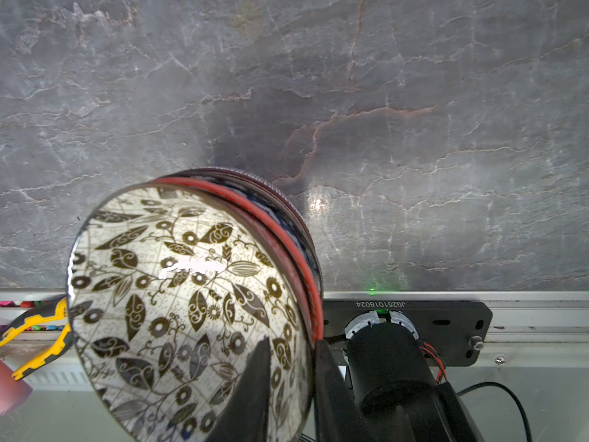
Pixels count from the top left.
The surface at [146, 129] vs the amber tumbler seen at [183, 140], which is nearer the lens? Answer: not visible
Need depth of the leaf bowl seen at [178, 287] from the camera. Give it in mm. Roughly is fine. Answer: 147 mm
